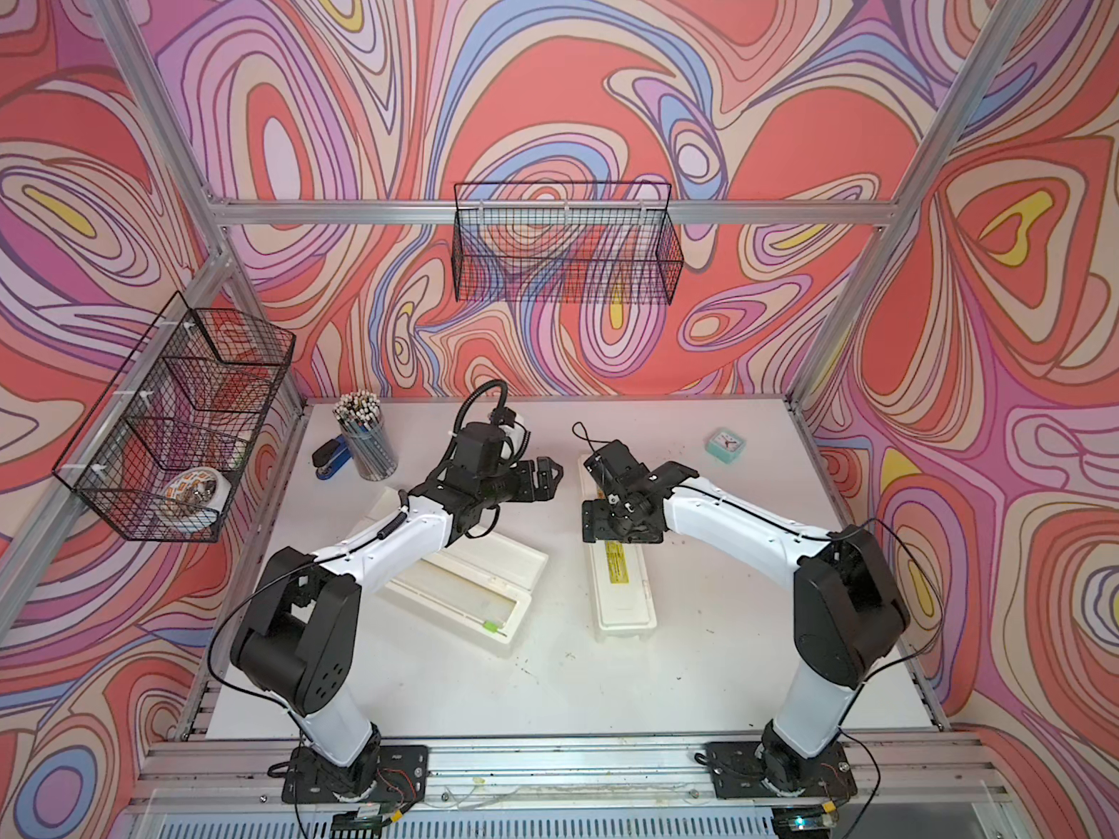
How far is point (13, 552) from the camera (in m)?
0.562
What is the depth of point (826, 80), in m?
0.784
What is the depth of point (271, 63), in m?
0.761
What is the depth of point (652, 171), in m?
0.889
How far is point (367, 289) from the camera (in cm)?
104.8
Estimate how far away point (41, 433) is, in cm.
60.4
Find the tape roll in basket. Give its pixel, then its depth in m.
(196, 487), 0.743 m
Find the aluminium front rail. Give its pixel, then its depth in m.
(573, 800), 0.736 m
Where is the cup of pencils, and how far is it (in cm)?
(360, 413), 95.3 cm
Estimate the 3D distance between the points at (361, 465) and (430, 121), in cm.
62.0
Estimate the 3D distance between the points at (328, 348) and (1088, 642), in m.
1.303
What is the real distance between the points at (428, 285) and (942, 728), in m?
1.173
